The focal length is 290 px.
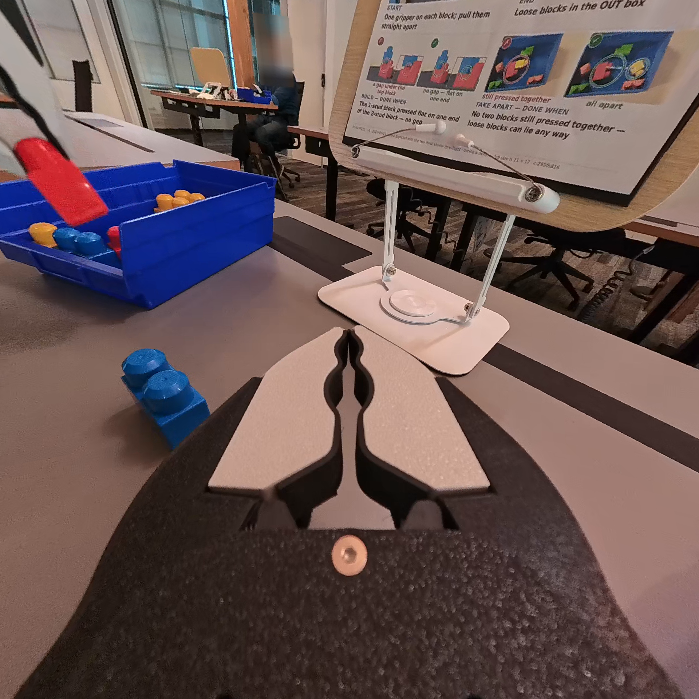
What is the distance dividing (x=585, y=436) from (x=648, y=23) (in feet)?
0.966

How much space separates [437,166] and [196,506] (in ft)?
1.015

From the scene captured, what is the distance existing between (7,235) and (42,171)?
0.223 meters

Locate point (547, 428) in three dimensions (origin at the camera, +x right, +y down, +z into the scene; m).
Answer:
(0.178, 0.071, 0.264)

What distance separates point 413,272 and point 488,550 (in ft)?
1.567

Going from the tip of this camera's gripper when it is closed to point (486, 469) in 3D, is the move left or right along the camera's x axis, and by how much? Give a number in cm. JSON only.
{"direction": "right", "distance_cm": 3.2}

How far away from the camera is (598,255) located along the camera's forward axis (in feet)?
9.133

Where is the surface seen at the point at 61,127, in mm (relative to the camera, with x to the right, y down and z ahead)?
(-220, -169, 224)

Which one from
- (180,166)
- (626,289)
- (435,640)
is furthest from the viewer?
(626,289)

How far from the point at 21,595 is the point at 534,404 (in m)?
0.381

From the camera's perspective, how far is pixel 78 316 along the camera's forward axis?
32.7 centimetres

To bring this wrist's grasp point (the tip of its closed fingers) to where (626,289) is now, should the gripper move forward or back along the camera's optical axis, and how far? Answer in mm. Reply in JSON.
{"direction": "forward", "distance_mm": 2074}

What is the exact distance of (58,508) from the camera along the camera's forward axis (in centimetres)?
18.2

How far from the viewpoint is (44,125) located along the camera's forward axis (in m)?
0.217

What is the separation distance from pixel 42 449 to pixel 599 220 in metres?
0.437

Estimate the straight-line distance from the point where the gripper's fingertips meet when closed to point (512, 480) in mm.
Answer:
95

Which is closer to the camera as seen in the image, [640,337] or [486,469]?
[486,469]

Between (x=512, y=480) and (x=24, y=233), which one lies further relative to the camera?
(x=24, y=233)

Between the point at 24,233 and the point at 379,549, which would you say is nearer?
the point at 379,549

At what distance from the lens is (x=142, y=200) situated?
1.597 feet

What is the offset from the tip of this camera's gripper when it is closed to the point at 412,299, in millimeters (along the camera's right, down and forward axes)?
(85, -60, 255)

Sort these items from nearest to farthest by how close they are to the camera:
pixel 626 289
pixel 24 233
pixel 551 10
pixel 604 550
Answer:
pixel 604 550, pixel 551 10, pixel 24 233, pixel 626 289

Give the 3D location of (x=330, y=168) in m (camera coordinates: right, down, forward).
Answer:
(-0.151, -1.434, 2.322)

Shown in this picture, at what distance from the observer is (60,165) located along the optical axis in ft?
0.739

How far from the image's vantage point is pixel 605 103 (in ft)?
0.661

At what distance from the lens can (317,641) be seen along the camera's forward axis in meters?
0.041

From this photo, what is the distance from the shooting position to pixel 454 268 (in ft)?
6.513
